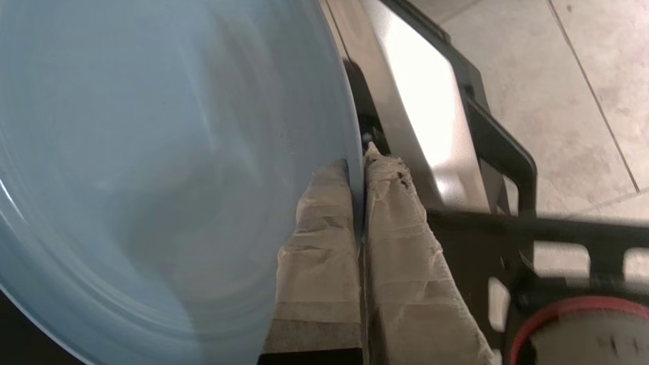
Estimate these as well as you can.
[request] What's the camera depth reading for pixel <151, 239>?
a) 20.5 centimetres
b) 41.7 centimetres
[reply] a)
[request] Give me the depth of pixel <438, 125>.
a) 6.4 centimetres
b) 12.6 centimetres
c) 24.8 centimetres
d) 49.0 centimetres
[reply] d)
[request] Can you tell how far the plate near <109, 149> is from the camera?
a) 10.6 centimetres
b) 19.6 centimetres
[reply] b)
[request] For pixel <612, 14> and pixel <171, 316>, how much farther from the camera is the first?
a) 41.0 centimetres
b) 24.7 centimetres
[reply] a)
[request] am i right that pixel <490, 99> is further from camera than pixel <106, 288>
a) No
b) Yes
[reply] b)
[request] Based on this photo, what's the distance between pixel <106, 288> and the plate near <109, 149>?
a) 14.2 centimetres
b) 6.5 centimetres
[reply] b)
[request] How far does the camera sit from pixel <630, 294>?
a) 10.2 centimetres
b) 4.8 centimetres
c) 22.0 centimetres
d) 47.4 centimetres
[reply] c)
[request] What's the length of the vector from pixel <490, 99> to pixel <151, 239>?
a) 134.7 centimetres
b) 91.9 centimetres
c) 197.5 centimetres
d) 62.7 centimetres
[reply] d)
